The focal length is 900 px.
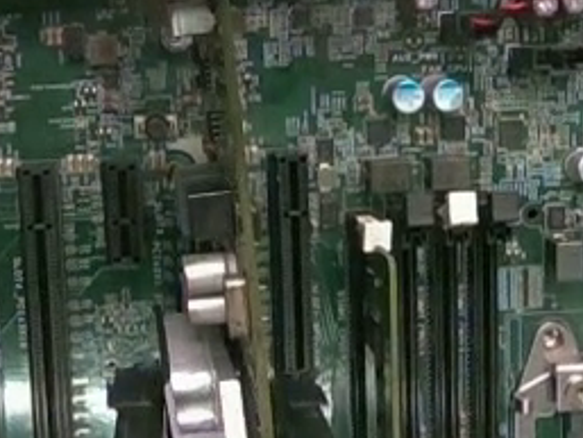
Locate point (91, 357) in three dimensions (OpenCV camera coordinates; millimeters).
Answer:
(-51, 35, 227)

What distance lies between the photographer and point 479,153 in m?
0.233

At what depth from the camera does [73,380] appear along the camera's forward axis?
228mm

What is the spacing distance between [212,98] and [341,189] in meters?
0.040

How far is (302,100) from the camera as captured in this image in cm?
22.3

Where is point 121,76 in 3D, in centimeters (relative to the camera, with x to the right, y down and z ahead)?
(-4.2, -3.5, 21.5)

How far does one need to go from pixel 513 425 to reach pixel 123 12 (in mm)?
146

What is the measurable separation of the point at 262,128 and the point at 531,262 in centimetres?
7.7

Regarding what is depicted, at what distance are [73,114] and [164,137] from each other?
2.3cm

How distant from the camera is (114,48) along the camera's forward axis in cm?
21.2

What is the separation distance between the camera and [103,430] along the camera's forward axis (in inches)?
9.08

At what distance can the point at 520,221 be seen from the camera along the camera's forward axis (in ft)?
0.781

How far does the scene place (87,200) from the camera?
8.66 inches

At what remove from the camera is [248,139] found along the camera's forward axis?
222mm
